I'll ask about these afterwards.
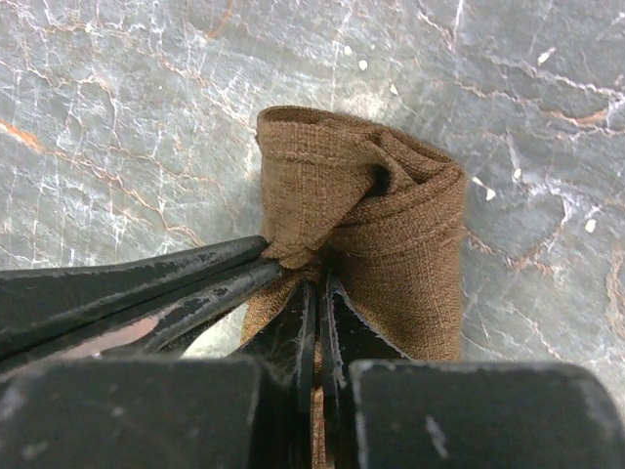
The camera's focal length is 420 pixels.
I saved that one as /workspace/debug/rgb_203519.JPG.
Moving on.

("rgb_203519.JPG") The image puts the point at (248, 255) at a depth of 10.7 centimeters.
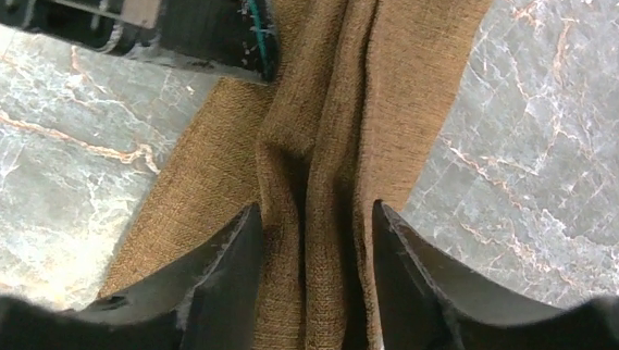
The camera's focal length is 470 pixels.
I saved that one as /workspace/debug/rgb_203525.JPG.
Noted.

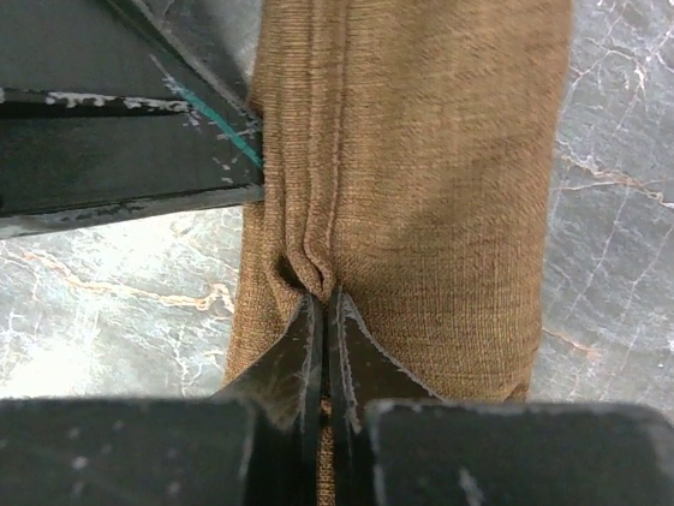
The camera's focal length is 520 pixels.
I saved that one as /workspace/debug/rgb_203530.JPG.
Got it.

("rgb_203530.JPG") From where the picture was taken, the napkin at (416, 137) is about 14.3 centimeters away.
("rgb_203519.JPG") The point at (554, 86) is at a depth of 12.4 centimeters.
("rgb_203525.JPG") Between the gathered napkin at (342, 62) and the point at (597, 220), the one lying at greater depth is the point at (597, 220).
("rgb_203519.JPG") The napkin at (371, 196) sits 12.5 centimeters from the camera.
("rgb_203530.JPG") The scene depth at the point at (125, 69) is 11.0 centimeters.
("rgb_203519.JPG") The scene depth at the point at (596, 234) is 12.9 centimeters.
